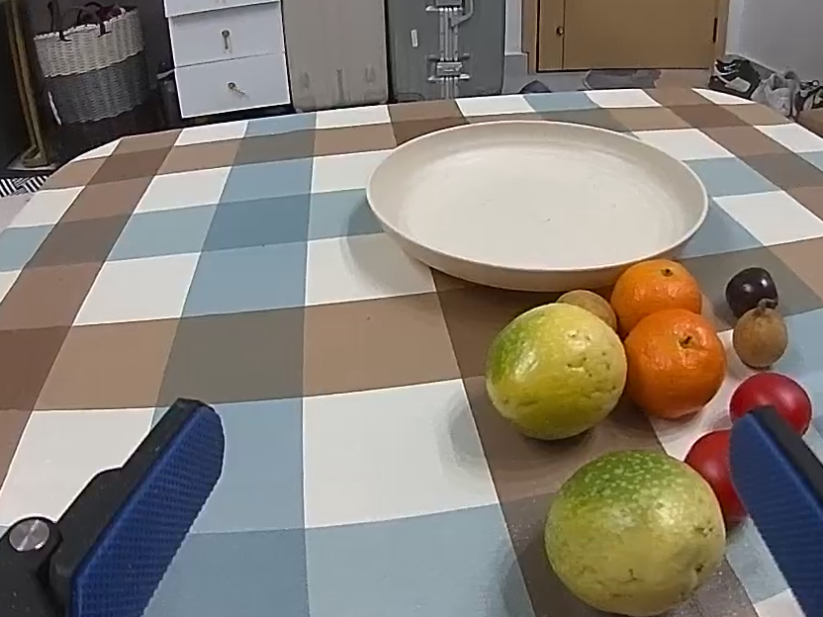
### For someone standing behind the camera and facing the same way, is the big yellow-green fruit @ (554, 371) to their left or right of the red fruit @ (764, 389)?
left

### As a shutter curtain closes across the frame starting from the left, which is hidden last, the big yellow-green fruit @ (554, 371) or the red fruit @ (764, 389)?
the red fruit

